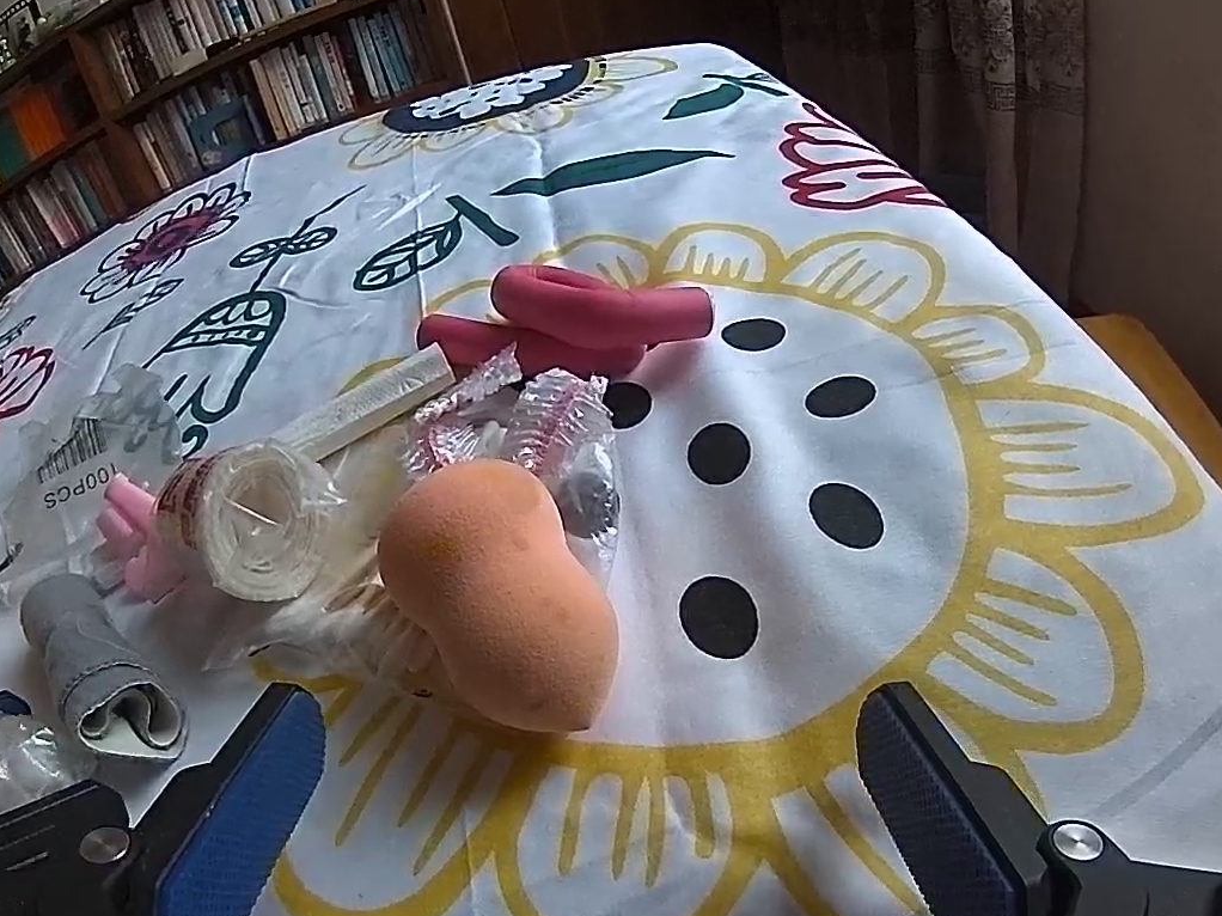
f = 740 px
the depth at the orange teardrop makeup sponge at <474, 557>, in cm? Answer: Roughly 13.2 centimetres
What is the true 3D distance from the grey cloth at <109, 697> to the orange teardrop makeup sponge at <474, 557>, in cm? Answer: Roughly 9.4 centimetres
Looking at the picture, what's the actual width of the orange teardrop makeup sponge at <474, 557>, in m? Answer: Roughly 0.030 metres
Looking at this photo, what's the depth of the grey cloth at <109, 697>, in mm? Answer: Roughly 134 millimetres
